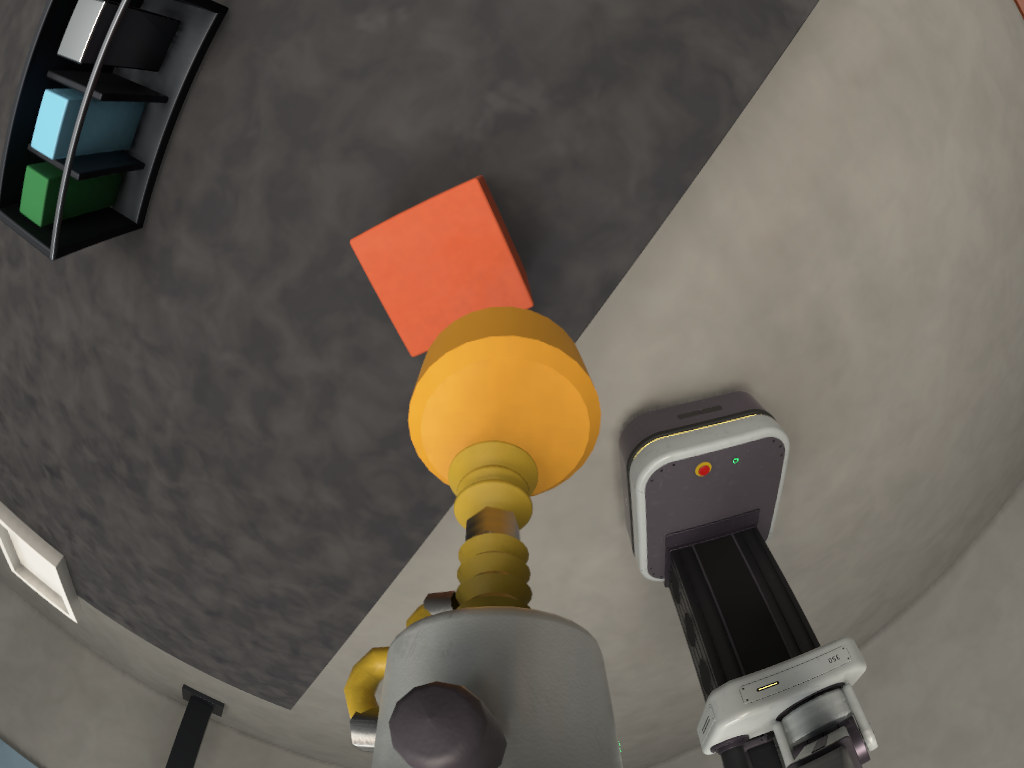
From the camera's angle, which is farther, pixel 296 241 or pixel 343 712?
pixel 343 712

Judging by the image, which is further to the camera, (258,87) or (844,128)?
(844,128)

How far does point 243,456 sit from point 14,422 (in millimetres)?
469

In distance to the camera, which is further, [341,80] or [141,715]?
[141,715]

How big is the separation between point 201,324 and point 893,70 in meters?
1.791

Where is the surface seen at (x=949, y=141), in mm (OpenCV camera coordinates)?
(1530, -848, 876)

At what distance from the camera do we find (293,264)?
1.029 feet

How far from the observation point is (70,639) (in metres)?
2.446

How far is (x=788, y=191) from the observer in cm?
101.5

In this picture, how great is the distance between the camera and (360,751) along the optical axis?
9.728 feet

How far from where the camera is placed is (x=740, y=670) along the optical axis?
851 millimetres

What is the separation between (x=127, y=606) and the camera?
568 mm

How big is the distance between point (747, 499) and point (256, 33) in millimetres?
1446

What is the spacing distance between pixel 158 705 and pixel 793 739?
5.188 metres

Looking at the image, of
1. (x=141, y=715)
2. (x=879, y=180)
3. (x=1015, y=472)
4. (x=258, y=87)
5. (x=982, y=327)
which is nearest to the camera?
(x=258, y=87)

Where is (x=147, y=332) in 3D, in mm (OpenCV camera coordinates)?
(-347, -49, 331)

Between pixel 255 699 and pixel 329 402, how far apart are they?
367.3 cm

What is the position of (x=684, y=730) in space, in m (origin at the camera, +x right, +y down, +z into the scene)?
(1.478, 2.969, 2.877)

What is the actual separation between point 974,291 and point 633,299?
5.219 ft

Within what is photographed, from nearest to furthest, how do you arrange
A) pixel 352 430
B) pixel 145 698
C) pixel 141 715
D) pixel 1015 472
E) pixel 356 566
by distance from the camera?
pixel 352 430 < pixel 356 566 < pixel 1015 472 < pixel 141 715 < pixel 145 698

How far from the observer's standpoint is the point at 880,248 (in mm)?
1079

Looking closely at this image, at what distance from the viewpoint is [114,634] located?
2.228m

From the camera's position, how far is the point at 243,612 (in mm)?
534
